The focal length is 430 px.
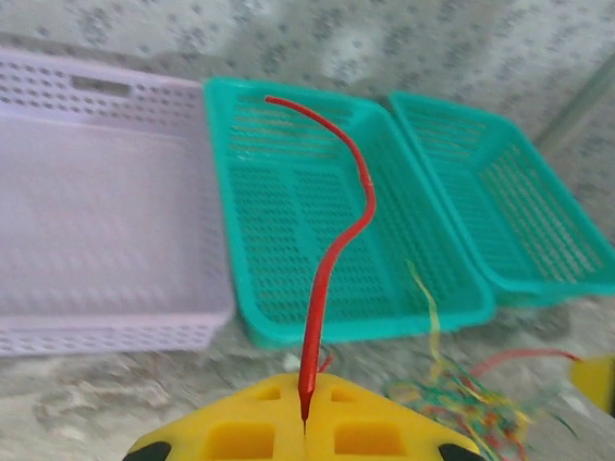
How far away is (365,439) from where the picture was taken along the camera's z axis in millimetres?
71

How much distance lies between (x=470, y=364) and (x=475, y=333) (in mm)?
49

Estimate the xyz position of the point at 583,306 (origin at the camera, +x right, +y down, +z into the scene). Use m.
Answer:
(0.420, 0.115, 0.649)

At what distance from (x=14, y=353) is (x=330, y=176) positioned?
0.442 m

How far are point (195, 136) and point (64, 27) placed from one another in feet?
0.646

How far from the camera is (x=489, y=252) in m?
0.646

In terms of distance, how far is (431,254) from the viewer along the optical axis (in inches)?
19.48

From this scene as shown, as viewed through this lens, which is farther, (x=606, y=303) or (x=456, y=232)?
(x=606, y=303)

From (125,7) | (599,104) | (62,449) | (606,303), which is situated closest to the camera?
(62,449)

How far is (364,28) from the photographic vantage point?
612 mm

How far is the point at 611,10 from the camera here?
2.277 feet

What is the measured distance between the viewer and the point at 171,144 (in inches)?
22.36

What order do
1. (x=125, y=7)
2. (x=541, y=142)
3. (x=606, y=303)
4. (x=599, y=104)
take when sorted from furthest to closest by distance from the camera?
1. (x=541, y=142)
2. (x=599, y=104)
3. (x=606, y=303)
4. (x=125, y=7)

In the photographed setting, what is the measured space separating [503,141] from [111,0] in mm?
623

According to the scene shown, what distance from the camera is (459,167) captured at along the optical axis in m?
0.766

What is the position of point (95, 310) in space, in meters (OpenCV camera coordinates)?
(-0.199, 0.075, 0.392)

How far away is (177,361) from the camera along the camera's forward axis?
0.391 m

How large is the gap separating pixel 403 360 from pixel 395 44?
45.7 centimetres

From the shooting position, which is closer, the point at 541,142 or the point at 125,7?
the point at 125,7

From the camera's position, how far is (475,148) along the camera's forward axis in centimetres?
75.2

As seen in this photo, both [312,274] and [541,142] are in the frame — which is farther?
[541,142]

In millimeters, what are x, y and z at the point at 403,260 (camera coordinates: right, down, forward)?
(118, 37, 530)

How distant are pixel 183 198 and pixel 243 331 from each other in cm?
18.4
